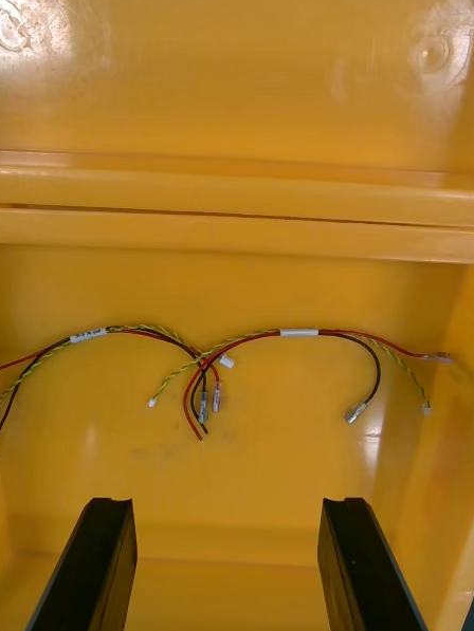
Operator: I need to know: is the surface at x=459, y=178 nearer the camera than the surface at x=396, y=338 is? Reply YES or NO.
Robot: YES
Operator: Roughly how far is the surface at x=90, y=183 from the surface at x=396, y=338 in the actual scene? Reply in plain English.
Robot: roughly 7.8 inches
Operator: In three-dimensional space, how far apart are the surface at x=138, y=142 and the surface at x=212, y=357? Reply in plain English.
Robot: I get 5.2 inches.
